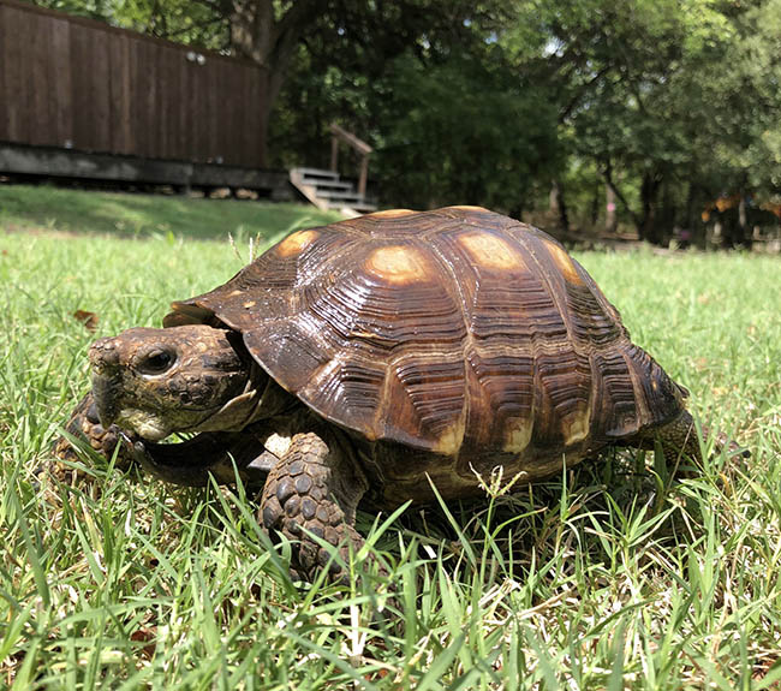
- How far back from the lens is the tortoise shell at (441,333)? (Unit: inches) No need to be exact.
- About 15 in from the camera.
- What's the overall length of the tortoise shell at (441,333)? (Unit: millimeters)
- around 200 mm
